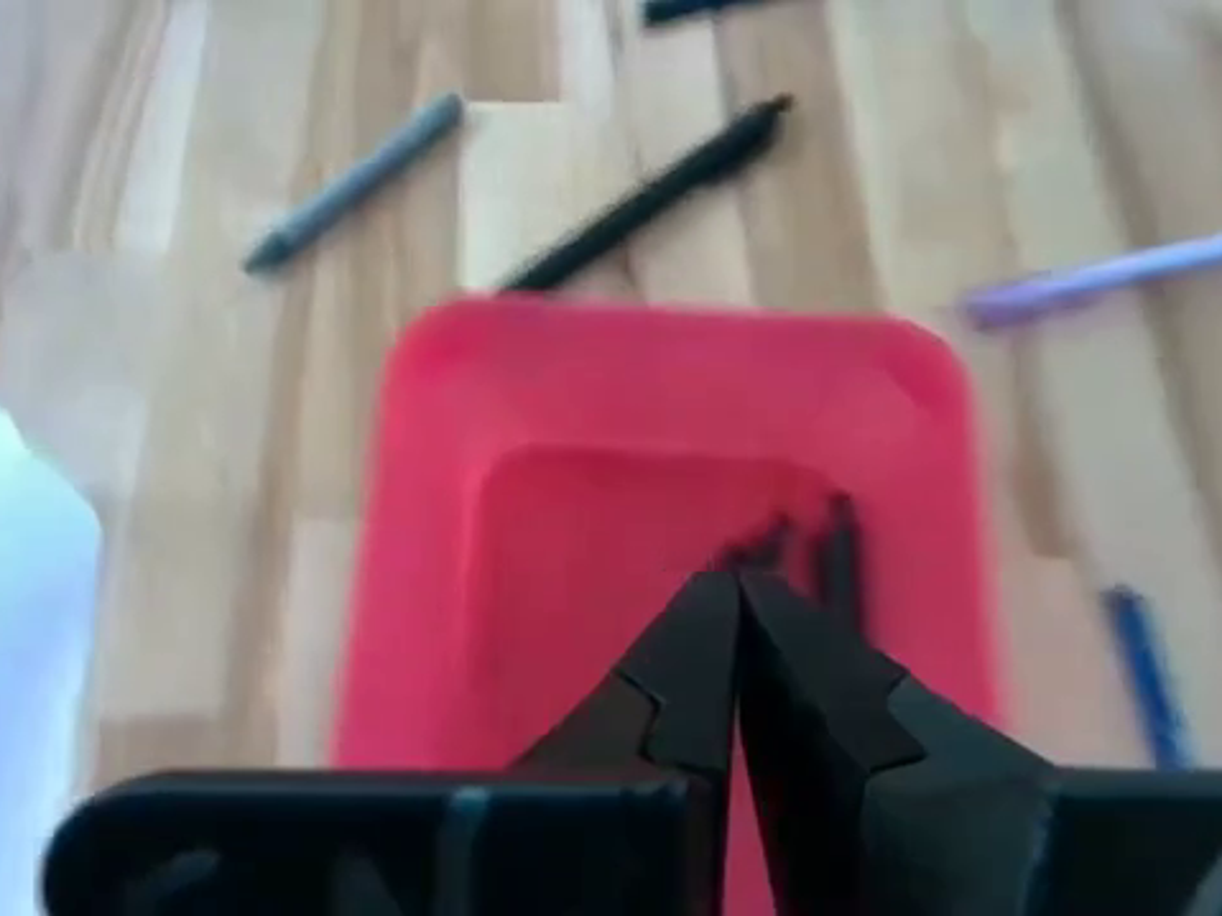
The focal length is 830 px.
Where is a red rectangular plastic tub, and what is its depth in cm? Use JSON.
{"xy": [605, 435], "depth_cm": 24.4}
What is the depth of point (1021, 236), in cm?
29.0
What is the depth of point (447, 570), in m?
0.229
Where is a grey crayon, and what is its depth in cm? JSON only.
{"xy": [437, 118], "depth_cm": 28.5}
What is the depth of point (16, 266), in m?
0.259
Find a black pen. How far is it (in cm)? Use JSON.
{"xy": [713, 162], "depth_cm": 28.3}
